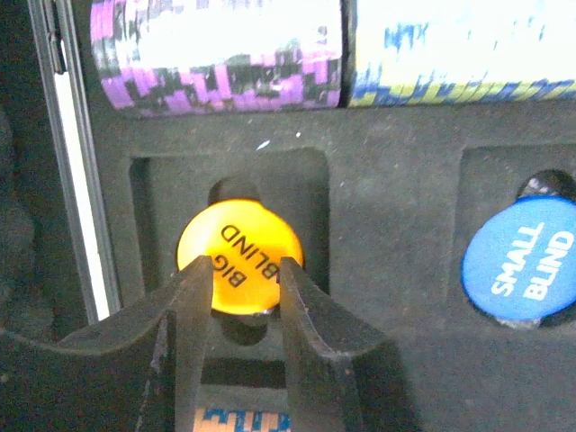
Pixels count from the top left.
distance from camera to the round orange Big Blind marker at column 239, row 236	14.7 centimeters.
distance from camera to the spot at column 328, row 113	12.0 centimeters.
distance from camera to the round blue marker at column 534, row 259	14.5 centimeters.
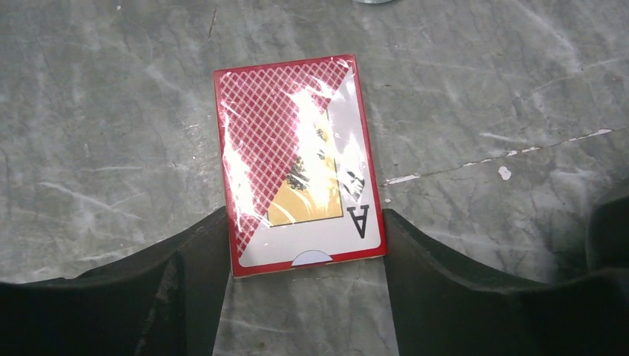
distance from camera to the spot at column 288, row 264	13.2 centimeters.
distance from camera to the pink-red card deck at column 300, row 159	13.7 centimeters.
distance from camera to the spot at column 328, row 157	13.7 centimeters.
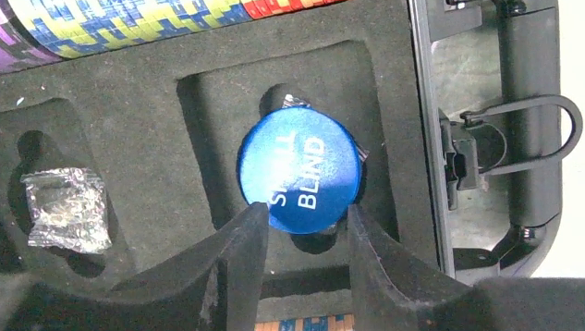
distance from camera to the foil packet at column 65, row 208	18.6 centimeters.
distance from camera to the blue marker at column 298, row 168	15.2 centimeters.
distance from camera to the spot at column 55, row 73	14.5 centimeters.
